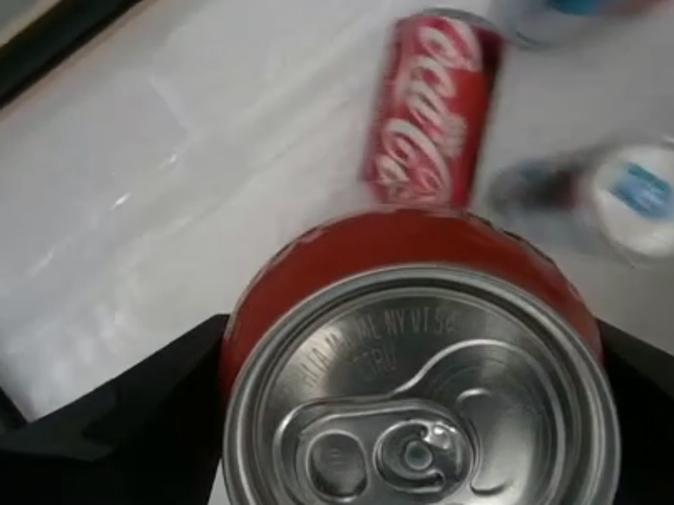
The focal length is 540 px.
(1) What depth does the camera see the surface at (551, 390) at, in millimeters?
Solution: 77 mm
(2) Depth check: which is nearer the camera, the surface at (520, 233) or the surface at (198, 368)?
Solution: the surface at (198, 368)
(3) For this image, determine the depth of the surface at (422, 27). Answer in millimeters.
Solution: 274 mm
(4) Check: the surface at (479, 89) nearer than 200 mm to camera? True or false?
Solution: false
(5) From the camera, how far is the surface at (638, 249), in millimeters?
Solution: 214 mm
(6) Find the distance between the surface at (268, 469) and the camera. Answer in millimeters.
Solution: 78 mm
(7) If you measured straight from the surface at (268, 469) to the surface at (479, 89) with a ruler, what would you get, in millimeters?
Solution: 243 mm
